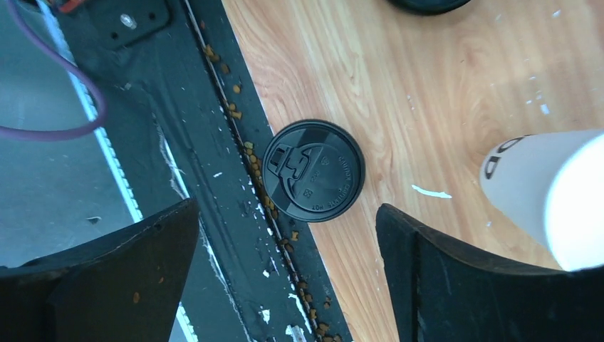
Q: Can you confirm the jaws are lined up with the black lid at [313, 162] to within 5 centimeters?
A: Nope.
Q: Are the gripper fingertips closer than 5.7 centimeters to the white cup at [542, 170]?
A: Nope.
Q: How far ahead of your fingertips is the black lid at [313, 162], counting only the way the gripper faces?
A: 8.7 centimeters.
